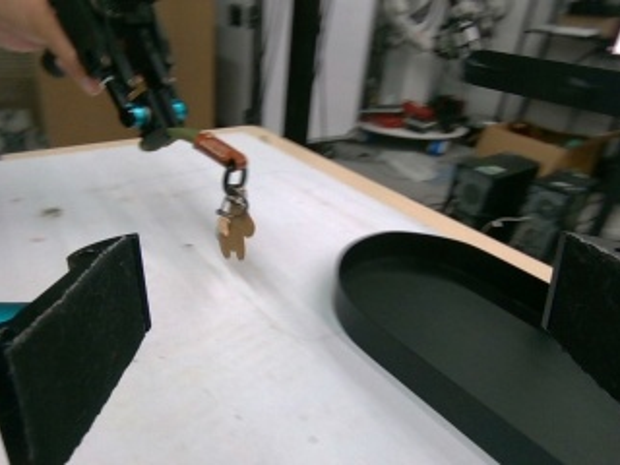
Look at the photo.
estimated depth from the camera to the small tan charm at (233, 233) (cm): 34.1
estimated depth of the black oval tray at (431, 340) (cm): 31.5
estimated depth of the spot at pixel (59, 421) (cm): 6.0
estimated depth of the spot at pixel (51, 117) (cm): 169.9
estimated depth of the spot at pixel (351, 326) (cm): 30.2
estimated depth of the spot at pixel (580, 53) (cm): 263.6
